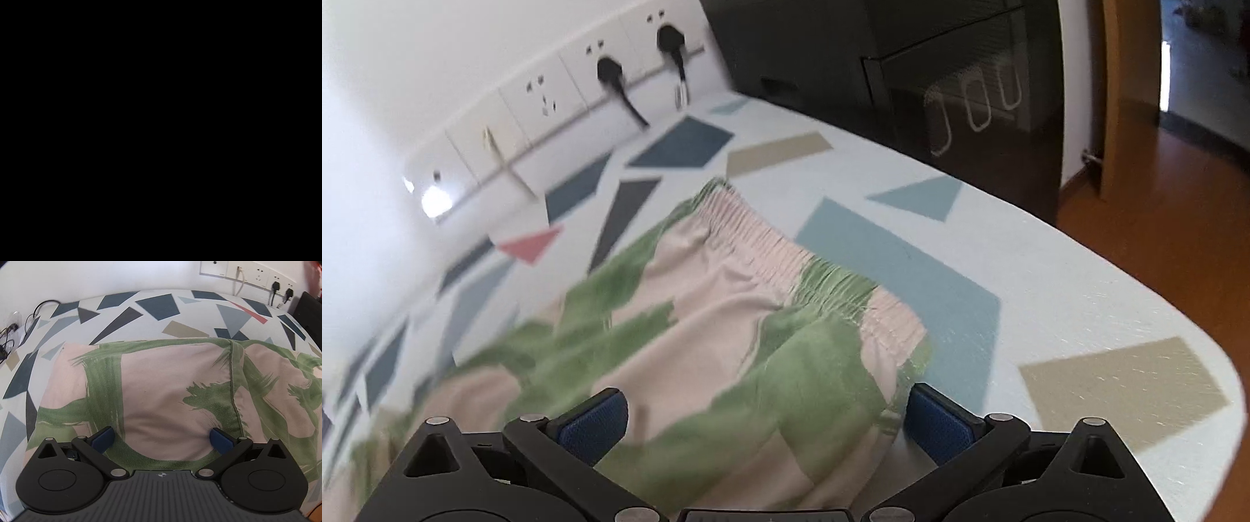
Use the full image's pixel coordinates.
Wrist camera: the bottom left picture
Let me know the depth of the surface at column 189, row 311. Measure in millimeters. 300 mm
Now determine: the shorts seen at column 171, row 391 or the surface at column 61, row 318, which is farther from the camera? the surface at column 61, row 318
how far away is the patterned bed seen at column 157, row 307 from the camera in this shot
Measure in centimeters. 31.1 cm
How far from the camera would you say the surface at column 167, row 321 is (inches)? 10.8 in
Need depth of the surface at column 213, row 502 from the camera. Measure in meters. 0.042 m
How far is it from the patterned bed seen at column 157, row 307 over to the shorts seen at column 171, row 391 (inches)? 9.8 in
